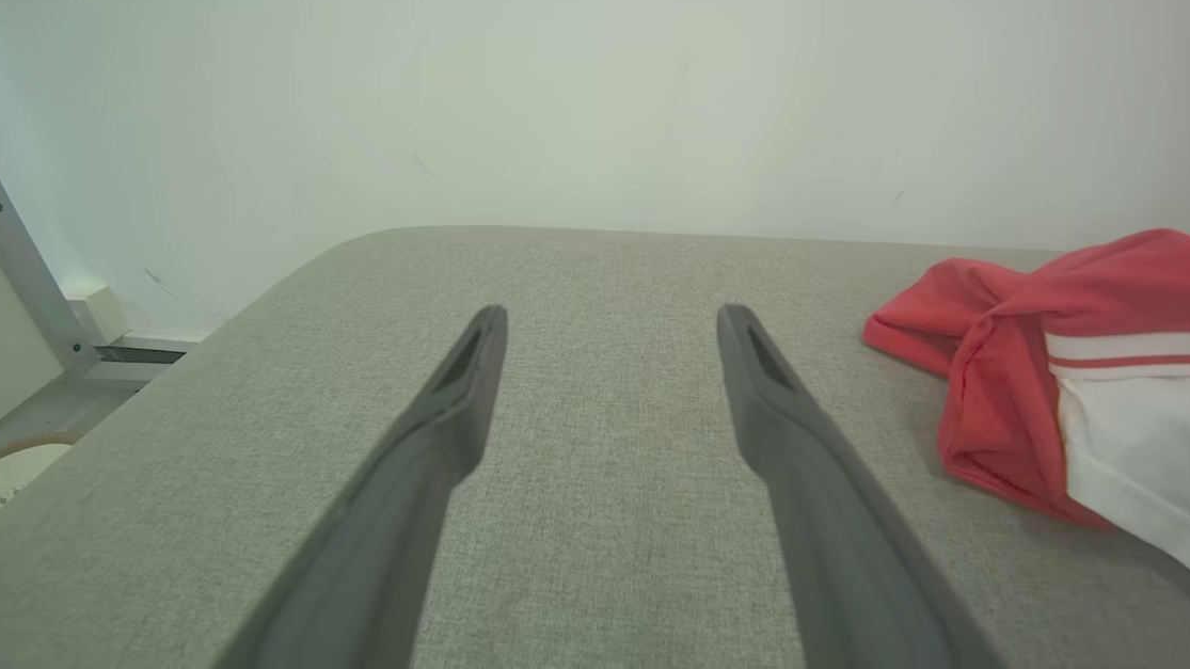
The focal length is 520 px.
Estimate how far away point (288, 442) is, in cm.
25.6
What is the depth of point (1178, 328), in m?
0.189
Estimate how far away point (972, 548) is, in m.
0.202
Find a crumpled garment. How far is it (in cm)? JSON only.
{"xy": [1097, 327], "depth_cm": 19.7}
